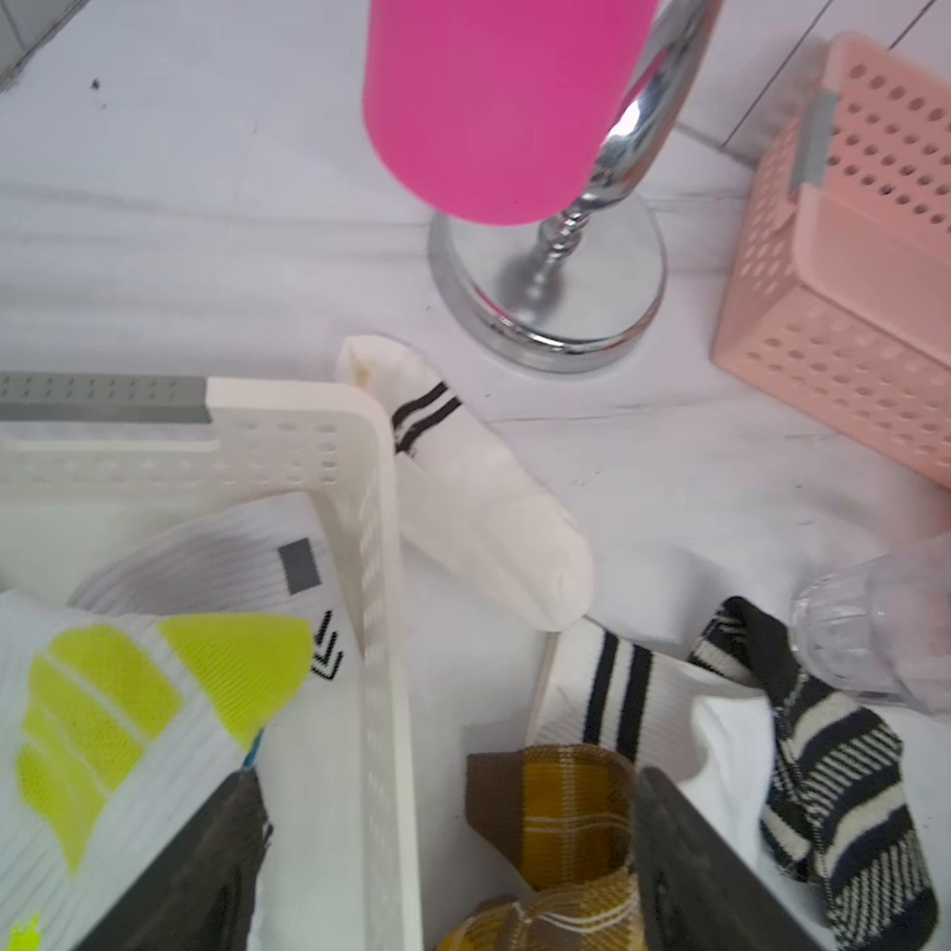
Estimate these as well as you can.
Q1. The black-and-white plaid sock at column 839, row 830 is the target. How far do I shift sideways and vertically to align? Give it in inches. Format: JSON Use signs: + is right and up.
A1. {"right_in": 7.2, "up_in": -5.9}

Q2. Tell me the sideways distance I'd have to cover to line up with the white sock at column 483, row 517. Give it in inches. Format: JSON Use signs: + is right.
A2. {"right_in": 1.1}

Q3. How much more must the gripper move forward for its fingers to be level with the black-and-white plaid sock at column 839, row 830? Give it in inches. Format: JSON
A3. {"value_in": 3.5}

